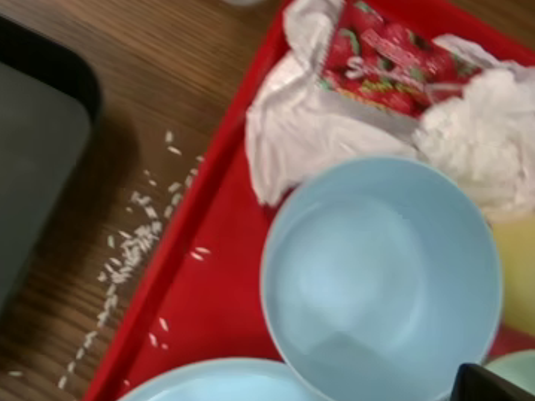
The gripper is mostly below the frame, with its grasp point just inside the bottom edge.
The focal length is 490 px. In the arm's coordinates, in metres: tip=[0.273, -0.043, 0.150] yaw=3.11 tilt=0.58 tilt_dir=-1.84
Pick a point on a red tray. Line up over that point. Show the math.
Red tray: pixel (194, 292)
Going straight down, the gripper lands at: (169, 315)
Gap right in the image ≈ 0.013 m
Gap up in the image ≈ 0.011 m
Image right, in the arm's axes = (cos(yaw), sin(yaw)) = (cos(3.11), sin(3.11)) = (-1.000, 0.032)
Image up, in the arm's axes = (-sin(yaw), cos(yaw)) = (-0.032, -1.000)
Move = gap right · image right + gap up · image up = 0.013 · (-1.000, 0.032) + 0.011 · (-0.032, -1.000) = (-0.013, -0.011) m
New position = tip + move = (0.273, -0.043) + (-0.013, -0.011) = (0.260, -0.054) m
Distance to move = √((-0.013)² + (-0.011)²) = 0.017 m
Already lined up (within 0.02 m)? 0.017 < 0.02, so yes
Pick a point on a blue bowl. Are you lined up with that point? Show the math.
Blue bowl: pixel (383, 289)
Going straight down, the gripper lands at: (169, 315)
Gap right in the image ≈ 0.118 m
Gap up in the image ≈ 0.014 m
Image right, in the arm's axes = (cos(yaw), sin(yaw)) = (cos(3.11), sin(3.11)) = (-1.000, 0.032)
Image up, in the arm's axes = (-sin(yaw), cos(yaw)) = (-0.032, -1.000)
Move = gap right · image right + gap up · image up = 0.118 · (-1.000, 0.032) + 0.014 · (-0.032, -1.000) = (-0.118, -0.010) m
New position = tip + move = (0.273, -0.043) + (-0.118, -0.010) = (0.155, -0.053) m
Distance to move = √((-0.118)² + (-0.010)²) = 0.118 m
Lined up (within 0.02 m)? 0.118 ≥ 0.02, so no
